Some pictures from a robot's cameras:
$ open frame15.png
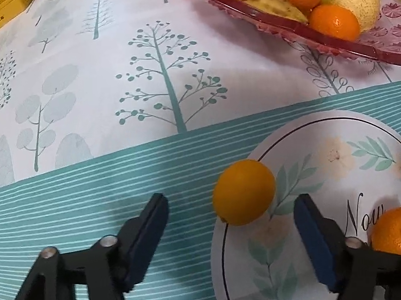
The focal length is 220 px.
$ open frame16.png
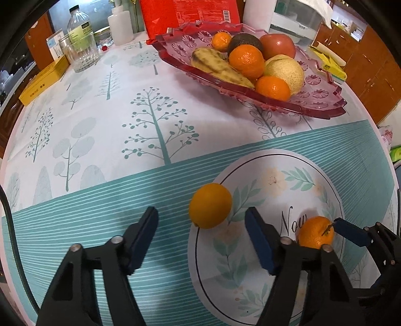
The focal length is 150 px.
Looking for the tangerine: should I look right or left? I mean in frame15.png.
Right.

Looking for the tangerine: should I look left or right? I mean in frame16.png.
Right.

